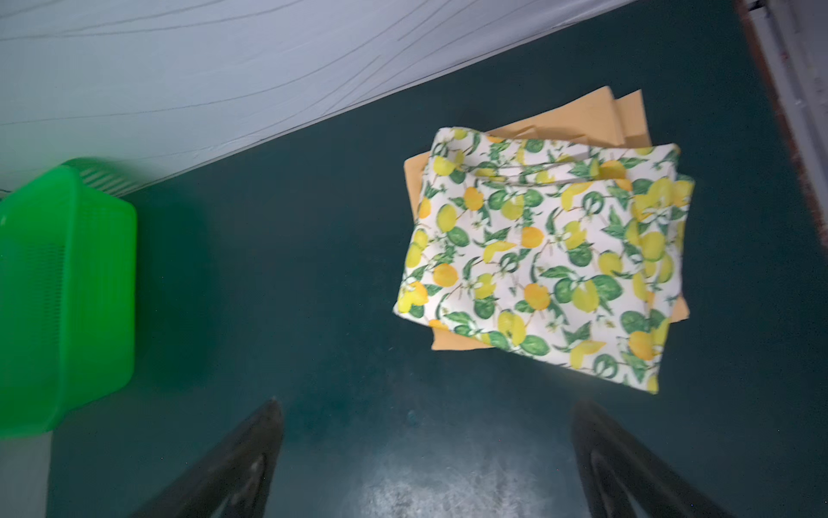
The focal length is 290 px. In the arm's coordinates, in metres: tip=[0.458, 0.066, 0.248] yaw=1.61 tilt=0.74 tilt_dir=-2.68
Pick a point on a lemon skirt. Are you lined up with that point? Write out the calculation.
Lemon skirt: pixel (547, 251)
Where the gripper would land if it went straight down: (493, 350)
Offset right in the picture ~ 0.052 m
Offset up in the picture ~ 0.085 m
Picture right, in the arm's axes = (cos(yaw), sin(yaw)) = (cos(1.61), sin(1.61)) = (-0.039, 0.999)
Picture up, in the arm's axes = (-sin(yaw), cos(yaw)) = (-0.999, -0.039)
Move = offset right * picture right + offset up * picture up = 0.052 * (-0.039, 0.999) + 0.085 * (-0.999, -0.039) = (-0.087, 0.049) m
New position = tip + move = (0.458, 0.066) + (-0.087, 0.049) = (0.371, 0.115) m
Distance to move = sqrt((-0.087)**2 + 0.049**2) = 0.100 m
Lined up (within 0.02 m)? 0.100 >= 0.02, so no
